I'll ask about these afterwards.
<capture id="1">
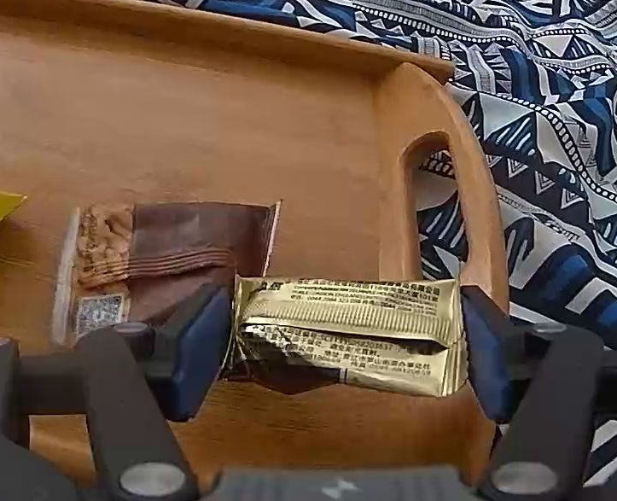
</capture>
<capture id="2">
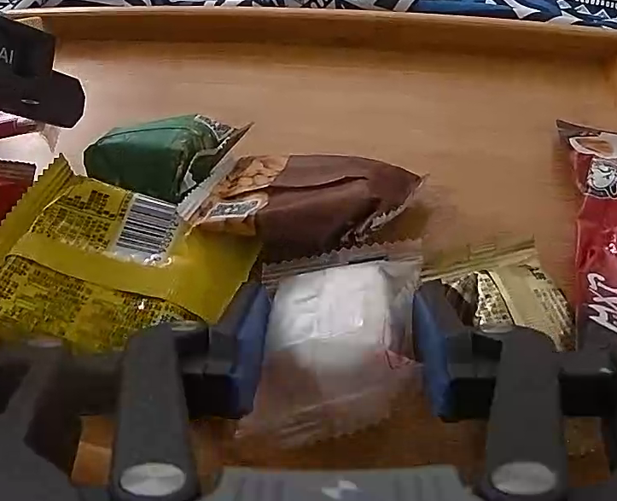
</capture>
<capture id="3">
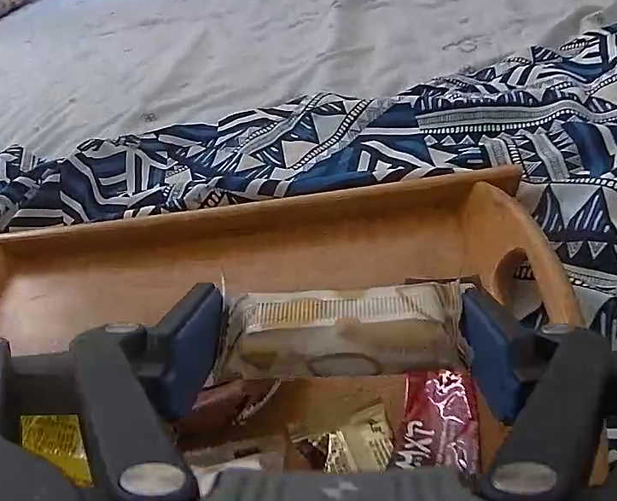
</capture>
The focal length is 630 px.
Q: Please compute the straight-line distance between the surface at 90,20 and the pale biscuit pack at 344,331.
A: 106.6cm
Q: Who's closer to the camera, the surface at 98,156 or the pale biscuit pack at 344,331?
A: The pale biscuit pack at 344,331
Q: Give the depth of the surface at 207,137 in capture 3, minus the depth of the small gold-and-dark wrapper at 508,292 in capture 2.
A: 33.9cm
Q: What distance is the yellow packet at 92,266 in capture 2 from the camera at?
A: 17.8cm
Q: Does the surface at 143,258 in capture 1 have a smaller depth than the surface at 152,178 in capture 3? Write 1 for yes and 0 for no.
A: 1
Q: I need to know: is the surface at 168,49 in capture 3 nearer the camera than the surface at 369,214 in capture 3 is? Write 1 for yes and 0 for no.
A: 0
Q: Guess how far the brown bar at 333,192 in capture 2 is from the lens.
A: 18.3cm
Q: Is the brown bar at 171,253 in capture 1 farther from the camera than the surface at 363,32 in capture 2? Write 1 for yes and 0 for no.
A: 0
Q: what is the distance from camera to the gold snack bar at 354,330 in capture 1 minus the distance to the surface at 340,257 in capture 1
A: -9.7cm
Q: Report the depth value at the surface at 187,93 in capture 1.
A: 28.8cm
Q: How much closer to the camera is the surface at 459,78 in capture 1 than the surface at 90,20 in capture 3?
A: 68.1cm
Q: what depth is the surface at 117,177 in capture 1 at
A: 24.0cm
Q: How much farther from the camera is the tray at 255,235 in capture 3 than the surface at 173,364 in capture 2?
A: 29.4cm
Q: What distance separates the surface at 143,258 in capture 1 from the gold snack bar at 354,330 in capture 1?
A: 8.7cm
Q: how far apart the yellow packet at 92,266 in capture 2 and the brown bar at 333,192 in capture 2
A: 7.3cm
